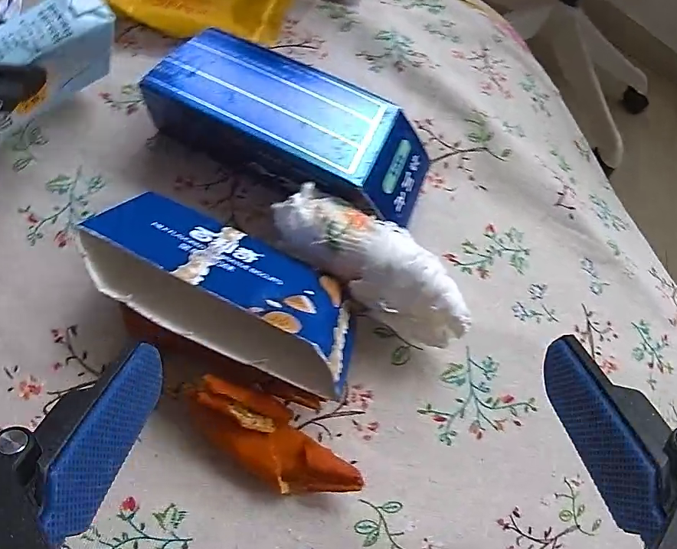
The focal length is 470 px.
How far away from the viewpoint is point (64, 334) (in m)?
0.17

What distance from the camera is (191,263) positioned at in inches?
6.06

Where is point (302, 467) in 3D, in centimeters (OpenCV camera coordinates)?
(-1.3, 7.0, 15.9)

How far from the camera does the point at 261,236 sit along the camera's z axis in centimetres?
21.0

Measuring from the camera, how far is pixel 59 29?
0.15 m

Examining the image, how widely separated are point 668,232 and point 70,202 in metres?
0.88

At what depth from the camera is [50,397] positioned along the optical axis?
15.7 cm

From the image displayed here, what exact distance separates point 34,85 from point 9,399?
12.8cm

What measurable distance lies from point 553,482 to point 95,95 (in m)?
0.30

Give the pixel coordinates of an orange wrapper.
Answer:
[272,440]

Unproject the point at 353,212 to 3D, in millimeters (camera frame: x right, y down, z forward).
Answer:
(6, -25, 189)

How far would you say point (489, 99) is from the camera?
0.29m

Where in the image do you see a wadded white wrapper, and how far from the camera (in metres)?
(379, 271), 0.179 metres

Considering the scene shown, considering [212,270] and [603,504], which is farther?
[603,504]

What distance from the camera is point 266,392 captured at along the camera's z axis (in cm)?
16.3

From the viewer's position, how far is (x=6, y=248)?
174 millimetres

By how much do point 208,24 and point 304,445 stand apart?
22.3 centimetres

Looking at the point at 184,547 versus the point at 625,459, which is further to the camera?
the point at 184,547

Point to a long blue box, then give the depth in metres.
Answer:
[279, 118], 0.192 metres

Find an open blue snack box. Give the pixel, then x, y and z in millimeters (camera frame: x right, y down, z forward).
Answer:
[218, 287], at (-38, 5, 148)

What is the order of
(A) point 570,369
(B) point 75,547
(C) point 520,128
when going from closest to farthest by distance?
(A) point 570,369
(B) point 75,547
(C) point 520,128
